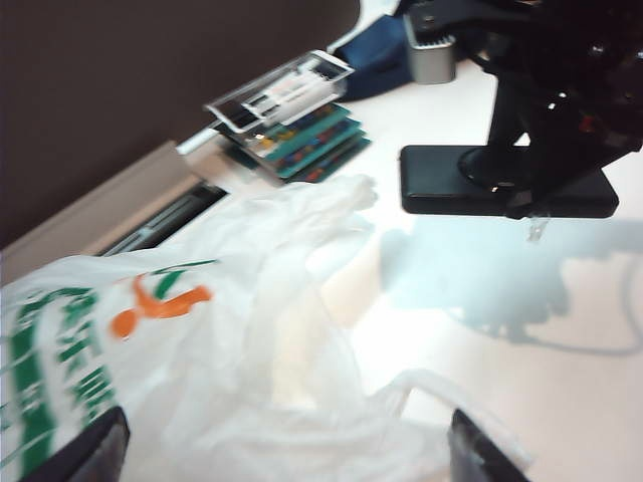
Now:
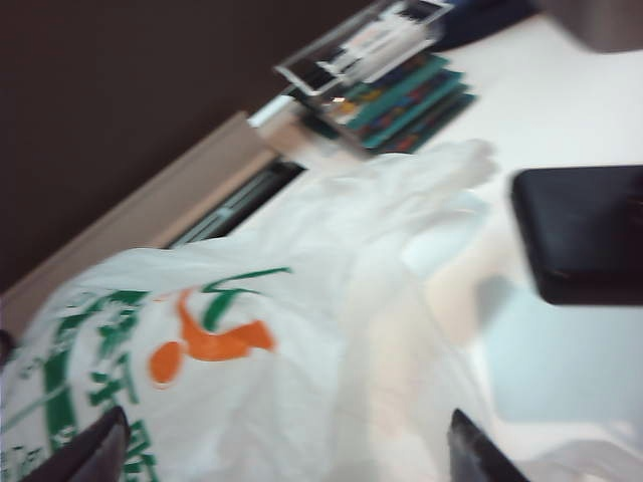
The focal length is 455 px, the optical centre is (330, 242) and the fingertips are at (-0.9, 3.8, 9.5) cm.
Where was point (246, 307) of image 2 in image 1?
[190, 280]
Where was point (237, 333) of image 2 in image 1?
[182, 298]
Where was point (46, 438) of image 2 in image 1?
[14, 394]
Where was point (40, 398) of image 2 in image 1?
[7, 364]
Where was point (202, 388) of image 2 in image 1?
[155, 336]
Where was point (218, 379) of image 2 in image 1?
[168, 328]
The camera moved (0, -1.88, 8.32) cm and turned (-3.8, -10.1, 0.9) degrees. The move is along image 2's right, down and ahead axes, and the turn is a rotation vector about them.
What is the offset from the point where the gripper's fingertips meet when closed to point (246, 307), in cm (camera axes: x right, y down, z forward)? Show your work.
Same point in image 1: (190, 280)
Lens distortion: small
Without the rotation = (190, 280) rotated by (3.8, 10.1, -0.9) degrees = (275, 250)
Shift in y = 250 − 307 = -57 px
Pixels from centre = 250 − 242 = 8 px
Depth = (focal length × move down − pixels from centre × move ahead) / shift = (455 × (-1.88) − 8 × 8.32) / (-57) = (-855.4 − 66.56) / (-57) = -921.96 / (-57) = 16.2 cm
Right of the camera = (x − centre x) × depth / focal length = (246 − 330) × 16.2 / 455 = -3.0 cm
Down from the camera = (y − centre y) × depth / focal length = (307 − 242) × 16.2 / 455 = 2.3 cm
From the fingertips = (right, down, depth) − fingertips = (-3.0, 2.3, 16.2) − (-0.9, 3.8, 9.5) = (-2.1, -1.5, 6.7) cm
Would closing now pinch that exact spot? no
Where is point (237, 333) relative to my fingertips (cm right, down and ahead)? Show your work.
Same point in image 1: (182, 298)
Lens distortion: small
Without the rotation = (182, 298) rotated by (3.8, 10.1, -0.9) degrees = (268, 267)
Shift in y = 267 − 333 = -66 px
Pixels from centre = 267 − 242 = 25 px
Depth = (focal length × move down − pixels from centre × move ahead) / shift = (455 × (-1.88) − 25 × 8.32) / (-66) = (-855.4 − 208) / (-66) = -1063.4 / (-66) = 16.1 cm
Right of the camera = (x − centre x) × depth / focal length = (237 − 330) × 16.1 / 455 = -3.3 cm
Down from the camera = (y − centre y) × depth / focal length = (333 − 242) × 16.1 / 455 = 3.2 cm
From the fingertips = (right, down, depth) − fingertips = (-3.3, 3.2, 16.1) − (-0.9, 3.8, 9.5) = (-2.4, -0.6, 6.6) cm
Would closing now pinch that exact spot? no
